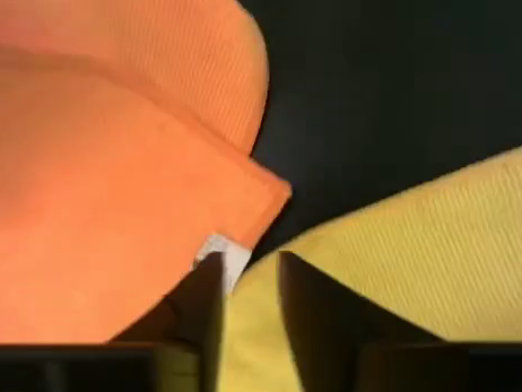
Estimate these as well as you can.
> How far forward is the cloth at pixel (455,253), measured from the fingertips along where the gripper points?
3.6 centimeters ahead.
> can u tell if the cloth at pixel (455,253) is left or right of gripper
From what I can see, right.
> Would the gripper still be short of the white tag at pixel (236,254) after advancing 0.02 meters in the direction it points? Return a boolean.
True
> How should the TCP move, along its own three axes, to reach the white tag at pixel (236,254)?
Move the gripper 0.2 centimeters to the left, 2.0 centimeters down and 5.0 centimeters forward.
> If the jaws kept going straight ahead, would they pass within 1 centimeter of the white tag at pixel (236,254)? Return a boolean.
False
